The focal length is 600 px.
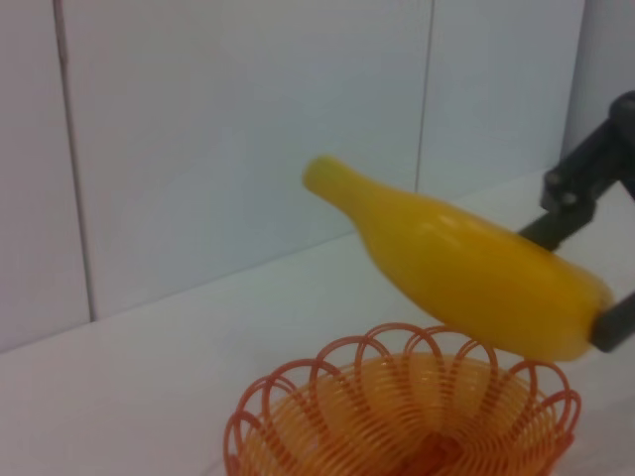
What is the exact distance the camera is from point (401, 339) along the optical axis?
1.382ft

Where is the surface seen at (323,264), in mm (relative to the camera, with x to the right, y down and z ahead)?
(12, 21, 548)

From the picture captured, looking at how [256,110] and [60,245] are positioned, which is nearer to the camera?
[60,245]

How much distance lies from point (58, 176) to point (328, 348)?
0.673 ft

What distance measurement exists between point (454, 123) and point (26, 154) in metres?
0.461

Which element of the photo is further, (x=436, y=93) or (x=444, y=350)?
(x=436, y=93)

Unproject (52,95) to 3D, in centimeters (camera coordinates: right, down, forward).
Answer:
(-15.4, -8.7, 36.3)

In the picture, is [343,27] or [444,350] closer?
[444,350]

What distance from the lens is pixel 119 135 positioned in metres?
0.401

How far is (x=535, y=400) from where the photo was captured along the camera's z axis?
0.301m

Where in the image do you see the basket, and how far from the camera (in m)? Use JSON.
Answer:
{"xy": [397, 420], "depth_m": 0.315}

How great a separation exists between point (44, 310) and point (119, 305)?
5.5cm

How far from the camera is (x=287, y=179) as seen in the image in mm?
524

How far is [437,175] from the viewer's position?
0.688m

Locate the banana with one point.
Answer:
(466, 273)

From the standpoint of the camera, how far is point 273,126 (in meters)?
0.492

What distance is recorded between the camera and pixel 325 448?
0.292m

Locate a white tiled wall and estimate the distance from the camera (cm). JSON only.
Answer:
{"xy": [248, 128], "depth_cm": 47.4}

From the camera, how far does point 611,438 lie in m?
0.328

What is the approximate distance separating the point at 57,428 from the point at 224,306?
6.34 inches
